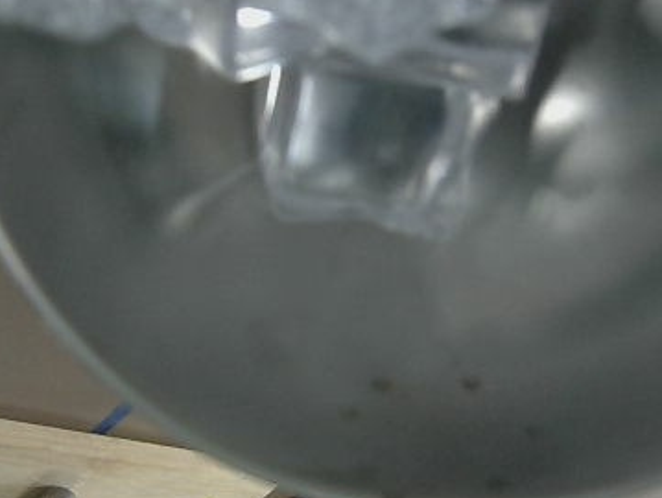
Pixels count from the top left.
- point <190, 189> depth estimate: 0.14 meters
- point <200, 165> depth value: 0.15 meters
- range point <190, 189> to point <627, 284>: 0.07 meters
- deeper object, point <329, 264> vs point <364, 395>: Point <329, 264>
- range to point <133, 238>: 0.13 meters
- Distance (point <364, 395>, point <200, 165>): 0.06 meters
- camera range to point <627, 284>: 0.14 meters
- direct distance point <133, 238>–point <329, 264>: 0.03 meters
